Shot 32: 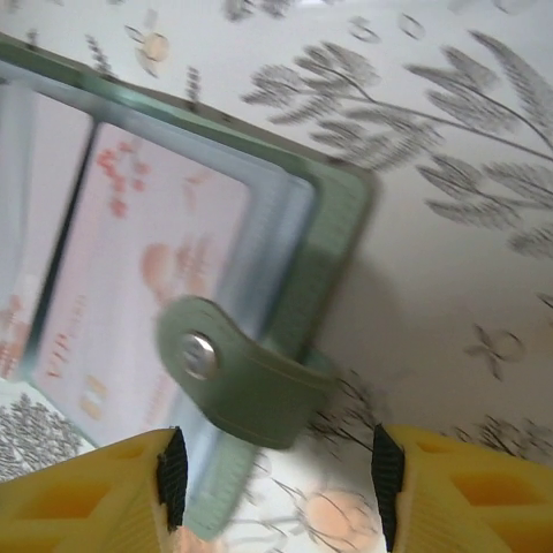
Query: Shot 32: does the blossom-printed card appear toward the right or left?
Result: Left.
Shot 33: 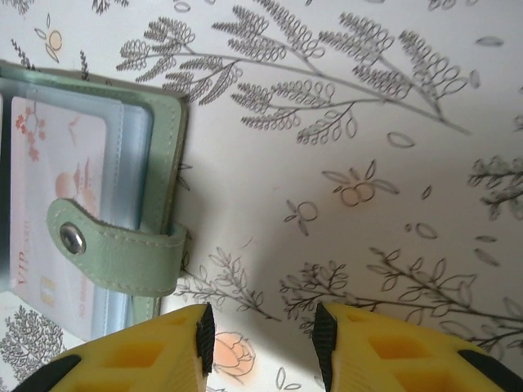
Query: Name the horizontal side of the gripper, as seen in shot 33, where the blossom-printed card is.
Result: Left.
